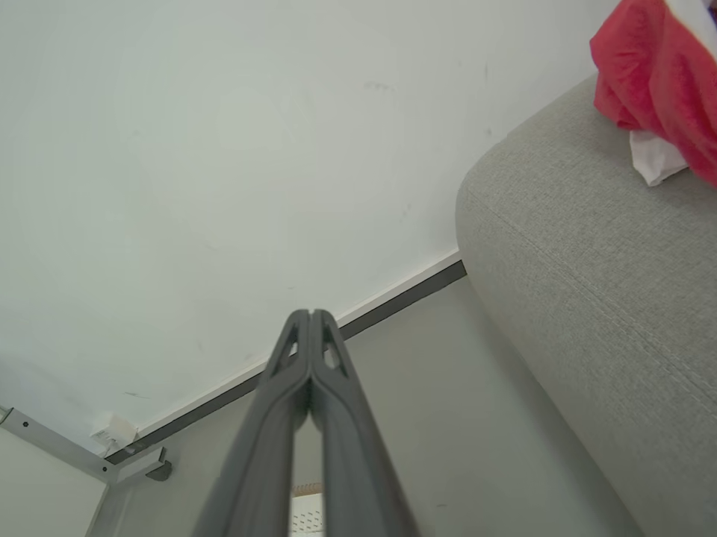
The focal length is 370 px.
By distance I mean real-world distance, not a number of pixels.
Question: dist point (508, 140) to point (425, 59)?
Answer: Roughly 27 centimeters

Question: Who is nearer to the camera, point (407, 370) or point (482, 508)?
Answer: Point (482, 508)

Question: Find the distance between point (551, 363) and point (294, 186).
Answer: Roughly 52 centimeters

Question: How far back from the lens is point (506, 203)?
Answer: Roughly 37 centimeters

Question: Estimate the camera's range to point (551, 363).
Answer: Roughly 31 centimeters

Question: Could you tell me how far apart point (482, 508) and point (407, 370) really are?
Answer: Roughly 28 centimeters

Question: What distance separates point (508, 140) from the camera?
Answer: Roughly 43 centimeters

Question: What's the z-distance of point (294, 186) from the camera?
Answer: Roughly 68 centimeters

